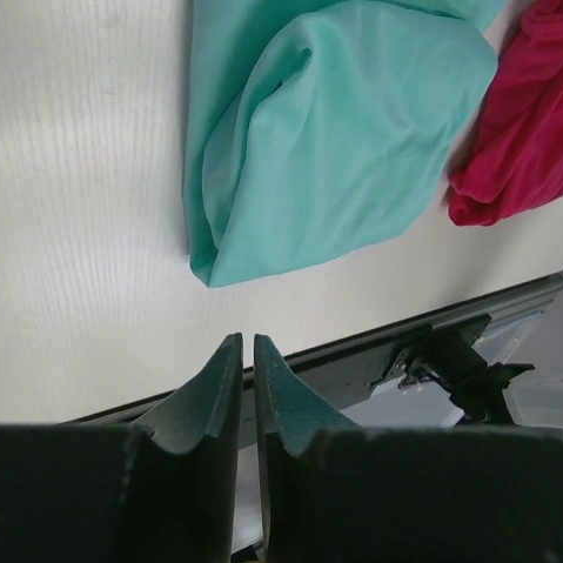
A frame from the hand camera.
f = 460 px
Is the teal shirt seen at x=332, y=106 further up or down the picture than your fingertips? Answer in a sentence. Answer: The teal shirt seen at x=332, y=106 is further up in the picture.
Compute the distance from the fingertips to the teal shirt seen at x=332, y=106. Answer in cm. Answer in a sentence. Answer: From the end effector fingertips to the teal shirt it is 16.4 cm.
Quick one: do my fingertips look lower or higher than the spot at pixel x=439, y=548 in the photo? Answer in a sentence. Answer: The fingertips are higher in the photo.
